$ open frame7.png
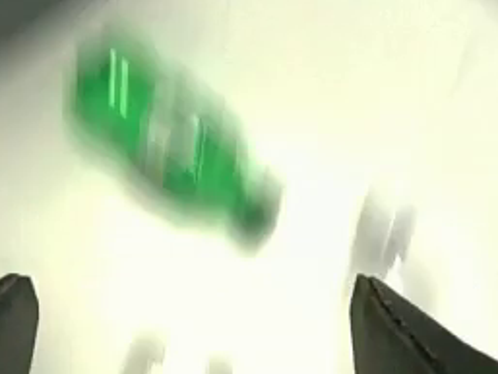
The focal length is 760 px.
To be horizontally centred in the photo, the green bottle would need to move right.
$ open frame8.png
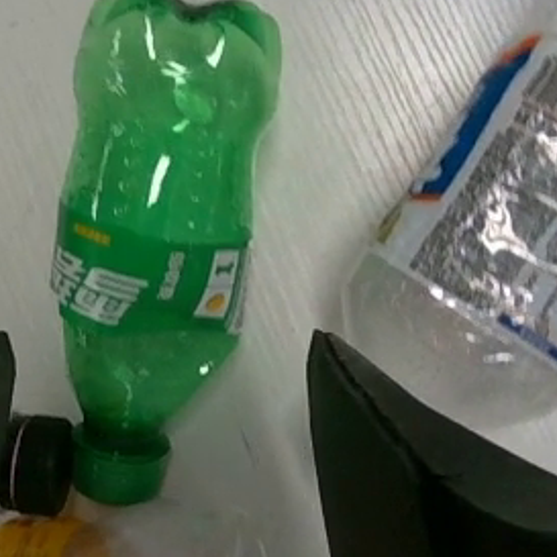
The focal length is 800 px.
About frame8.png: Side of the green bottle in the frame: left.
